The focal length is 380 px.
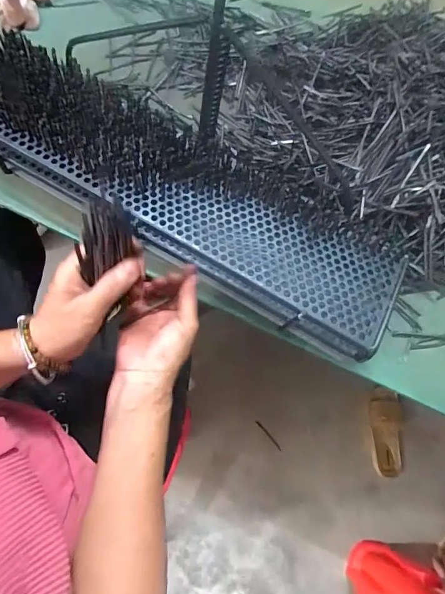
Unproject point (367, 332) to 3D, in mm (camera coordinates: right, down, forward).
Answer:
(160, 38, 430)

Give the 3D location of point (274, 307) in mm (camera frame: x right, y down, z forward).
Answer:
(64, 12, 472)

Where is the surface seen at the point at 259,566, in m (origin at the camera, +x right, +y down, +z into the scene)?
(0.087, 0.636, 0.956)

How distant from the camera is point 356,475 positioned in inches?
40.74

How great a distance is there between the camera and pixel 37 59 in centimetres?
45.7

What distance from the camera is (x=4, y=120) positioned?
0.459 meters

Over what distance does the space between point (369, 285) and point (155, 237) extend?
26.3 cm

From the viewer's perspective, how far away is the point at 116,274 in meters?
0.320

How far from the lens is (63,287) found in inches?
12.76

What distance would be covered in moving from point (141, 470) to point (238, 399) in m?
0.740

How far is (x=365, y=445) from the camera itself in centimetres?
104.6

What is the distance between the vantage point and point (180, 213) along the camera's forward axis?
0.447 metres

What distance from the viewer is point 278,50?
636 millimetres

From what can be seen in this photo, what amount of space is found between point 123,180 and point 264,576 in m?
0.971

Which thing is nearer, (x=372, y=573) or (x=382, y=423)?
(x=372, y=573)

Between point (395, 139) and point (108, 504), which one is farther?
point (395, 139)

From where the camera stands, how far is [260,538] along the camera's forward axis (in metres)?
0.972

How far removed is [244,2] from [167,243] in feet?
1.861

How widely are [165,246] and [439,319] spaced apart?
0.392m

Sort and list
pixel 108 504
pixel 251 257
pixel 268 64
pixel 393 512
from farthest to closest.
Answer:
pixel 393 512, pixel 268 64, pixel 251 257, pixel 108 504

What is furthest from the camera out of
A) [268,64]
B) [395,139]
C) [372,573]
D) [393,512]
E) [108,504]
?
[393,512]

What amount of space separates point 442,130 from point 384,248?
0.198m

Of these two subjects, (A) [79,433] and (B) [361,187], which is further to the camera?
(B) [361,187]
